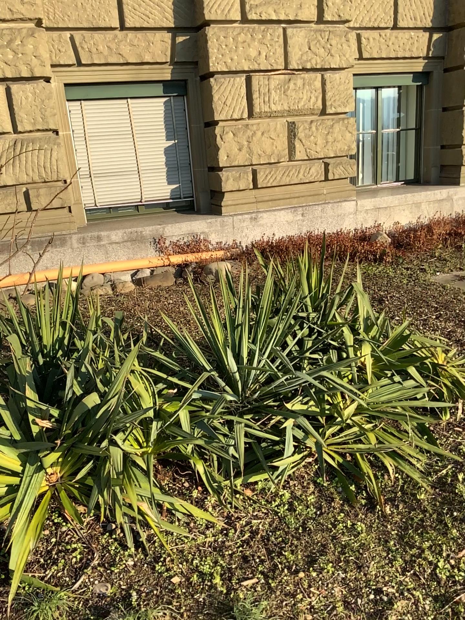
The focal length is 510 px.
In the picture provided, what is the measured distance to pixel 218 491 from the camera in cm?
215

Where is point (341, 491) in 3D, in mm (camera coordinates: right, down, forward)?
(462, 792, 2156)

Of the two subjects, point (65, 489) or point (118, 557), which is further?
point (65, 489)

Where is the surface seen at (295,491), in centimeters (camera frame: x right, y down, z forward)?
(27, 79, 215)

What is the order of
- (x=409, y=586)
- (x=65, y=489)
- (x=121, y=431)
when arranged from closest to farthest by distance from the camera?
(x=409, y=586) → (x=65, y=489) → (x=121, y=431)

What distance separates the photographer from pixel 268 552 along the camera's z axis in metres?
1.86

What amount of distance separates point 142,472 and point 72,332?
2.26 feet

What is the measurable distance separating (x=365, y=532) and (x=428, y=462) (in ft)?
1.66

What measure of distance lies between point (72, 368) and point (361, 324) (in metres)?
1.41

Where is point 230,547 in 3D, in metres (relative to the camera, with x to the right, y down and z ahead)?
(-0.01, 0.90, 1.88)

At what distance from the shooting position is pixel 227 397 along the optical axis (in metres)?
2.27

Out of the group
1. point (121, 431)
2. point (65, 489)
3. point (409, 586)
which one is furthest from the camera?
point (121, 431)

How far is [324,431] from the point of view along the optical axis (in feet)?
7.72

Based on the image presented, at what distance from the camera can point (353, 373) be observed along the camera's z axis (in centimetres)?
245

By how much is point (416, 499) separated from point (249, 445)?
2.46ft

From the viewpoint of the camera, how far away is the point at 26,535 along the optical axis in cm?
174

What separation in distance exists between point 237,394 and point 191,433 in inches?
12.2

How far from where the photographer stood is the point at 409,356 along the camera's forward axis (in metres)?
2.83

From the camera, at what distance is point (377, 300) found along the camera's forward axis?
4266 millimetres

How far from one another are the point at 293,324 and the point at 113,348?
0.93m

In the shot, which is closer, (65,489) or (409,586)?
(409,586)

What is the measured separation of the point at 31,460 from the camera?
2.01 m
